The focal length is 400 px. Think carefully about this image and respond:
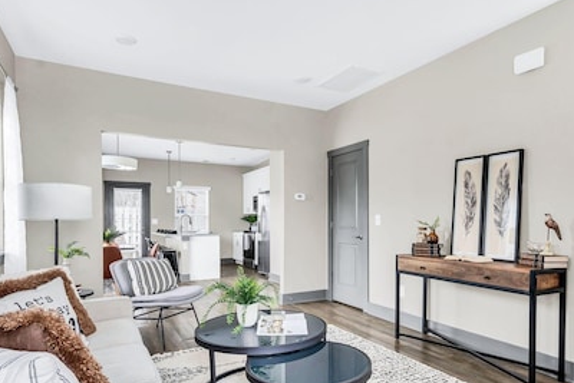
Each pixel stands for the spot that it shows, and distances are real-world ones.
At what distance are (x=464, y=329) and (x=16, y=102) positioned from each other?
4655mm

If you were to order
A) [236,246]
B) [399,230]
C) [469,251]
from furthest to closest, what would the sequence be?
[236,246], [399,230], [469,251]

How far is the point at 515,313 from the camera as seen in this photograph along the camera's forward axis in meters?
3.03

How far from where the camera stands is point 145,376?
6.11 ft

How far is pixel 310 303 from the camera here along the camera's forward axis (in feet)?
17.7

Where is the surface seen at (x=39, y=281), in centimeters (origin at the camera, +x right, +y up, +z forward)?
(-133, -50, 224)

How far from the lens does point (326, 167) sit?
18.8 ft

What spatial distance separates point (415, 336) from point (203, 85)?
11.9 ft

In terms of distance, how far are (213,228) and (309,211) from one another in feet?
16.7

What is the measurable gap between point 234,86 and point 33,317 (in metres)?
3.95

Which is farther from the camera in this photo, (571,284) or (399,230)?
(399,230)

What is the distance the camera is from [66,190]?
10.9ft

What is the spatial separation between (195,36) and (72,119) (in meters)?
1.68

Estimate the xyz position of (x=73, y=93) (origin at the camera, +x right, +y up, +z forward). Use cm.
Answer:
(-217, 98, 439)

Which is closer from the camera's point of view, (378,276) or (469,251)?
(469,251)

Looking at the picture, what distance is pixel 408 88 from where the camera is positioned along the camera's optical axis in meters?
4.33

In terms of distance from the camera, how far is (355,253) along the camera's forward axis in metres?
5.08

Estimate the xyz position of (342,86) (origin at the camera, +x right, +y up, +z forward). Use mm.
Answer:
(675, 1227, 4820)

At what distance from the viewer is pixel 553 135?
2873 mm

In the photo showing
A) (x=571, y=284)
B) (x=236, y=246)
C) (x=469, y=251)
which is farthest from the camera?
(x=236, y=246)

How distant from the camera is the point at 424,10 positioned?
10.2 ft

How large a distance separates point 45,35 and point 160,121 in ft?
4.34

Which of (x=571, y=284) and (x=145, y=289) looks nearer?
(x=571, y=284)
